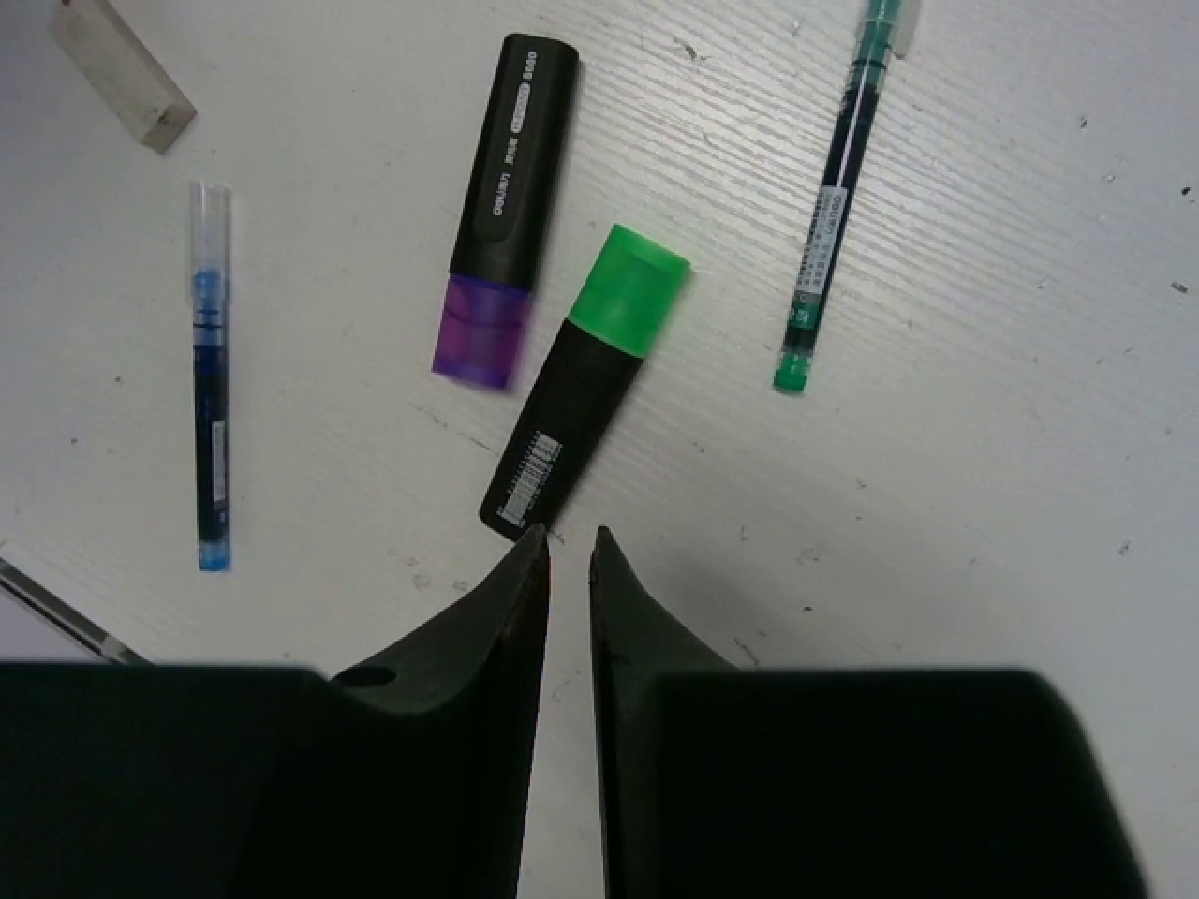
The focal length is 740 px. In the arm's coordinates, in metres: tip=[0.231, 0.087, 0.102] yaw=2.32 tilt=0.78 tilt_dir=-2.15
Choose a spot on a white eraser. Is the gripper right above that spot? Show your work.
White eraser: pixel (94, 36)
Spot straight below the gripper: (645, 474)
Gap right in the image ≈ -0.190 m
Gap up in the image ≈ 0.145 m
Image right, in the arm's axes = (cos(yaw), sin(yaw)) = (cos(2.32), sin(2.32)) = (-0.681, 0.732)
Image up, in the arm's axes = (-sin(yaw), cos(yaw)) = (-0.732, -0.681)
Move = gap right × image right + gap up × image up = -0.190 × (-0.681, 0.732) + 0.145 × (-0.732, -0.681) = (0.023, -0.238) m
New position = tip + move = (0.231, 0.087) + (0.023, -0.238) = (0.254, -0.151) m
Distance to move = √(0.023² + (-0.238)²) = 0.239 m
Lined up (within 0.02 m)? 0.239 ≥ 0.02, so no
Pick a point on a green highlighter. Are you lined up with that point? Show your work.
Green highlighter: pixel (606, 338)
Spot straight below the gripper: (645, 474)
Gap right in the image ≈ -0.010 m
Gap up in the image ≈ 0.044 m
Image right, in the arm's axes = (cos(yaw), sin(yaw)) = (cos(2.32), sin(2.32)) = (-0.681, 0.732)
Image up, in the arm's axes = (-sin(yaw), cos(yaw)) = (-0.732, -0.681)
Move = gap right × image right + gap up × image up = -0.010 × (-0.681, 0.732) + 0.044 × (-0.732, -0.681) = (-0.025, -0.037) m
New position = tip + move = (0.231, 0.087) + (-0.025, -0.037) = (0.206, 0.050) m
Distance to move = √((-0.025)² + (-0.037)²) = 0.045 m
Lined up (within 0.02 m)? 0.045 ≥ 0.02, so no
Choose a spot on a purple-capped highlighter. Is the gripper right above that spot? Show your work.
Purple-capped highlighter: pixel (514, 176)
Spot straight below the gripper: (645, 474)
Gap right in the image ≈ -0.039 m
Gap up in the image ≈ 0.091 m
Image right, in the arm's axes = (cos(yaw), sin(yaw)) = (cos(2.32), sin(2.32)) = (-0.681, 0.732)
Image up, in the arm's axes = (-sin(yaw), cos(yaw)) = (-0.732, -0.681)
Move = gap right × image right + gap up × image up = -0.039 × (-0.681, 0.732) + 0.091 × (-0.732, -0.681) = (-0.040, -0.091) m
New position = tip + move = (0.231, 0.087) + (-0.040, -0.091) = (0.191, -0.004) m
Distance to move = √((-0.040)² + (-0.091)²) = 0.099 m
Lined up (within 0.02 m)? 0.099 ≥ 0.02, so no
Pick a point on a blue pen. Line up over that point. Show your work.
Blue pen: pixel (210, 197)
Spot straight below the gripper: (645, 474)
Gap right in the image ≈ -0.155 m
Gap up in the image ≈ 0.092 m
Image right, in the arm's axes = (cos(yaw), sin(yaw)) = (cos(2.32), sin(2.32)) = (-0.681, 0.732)
Image up, in the arm's axes = (-sin(yaw), cos(yaw)) = (-0.732, -0.681)
Move = gap right × image right + gap up × image up = -0.155 × (-0.681, 0.732) + 0.092 × (-0.732, -0.681) = (0.038, -0.176) m
New position = tip + move = (0.231, 0.087) + (0.038, -0.176) = (0.269, -0.089) m
Distance to move = √(0.038² + (-0.176)²) = 0.180 m
Lined up before the move (within 0.02 m)? 0.180 ≥ 0.02, so no
